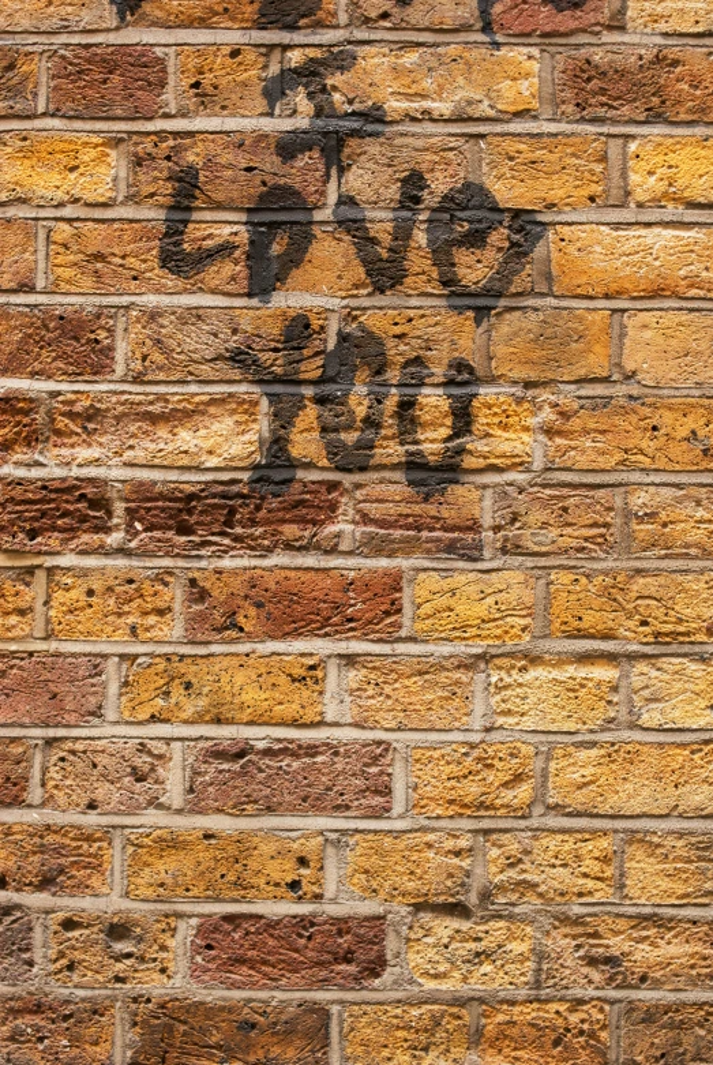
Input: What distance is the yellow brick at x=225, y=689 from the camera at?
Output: About 45 in
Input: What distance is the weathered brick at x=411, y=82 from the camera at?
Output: About 45 in
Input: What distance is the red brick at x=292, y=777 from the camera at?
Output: About 45 in
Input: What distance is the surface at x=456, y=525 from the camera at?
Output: About 45 in
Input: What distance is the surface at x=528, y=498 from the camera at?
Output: About 45 in
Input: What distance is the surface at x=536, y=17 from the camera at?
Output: About 45 in
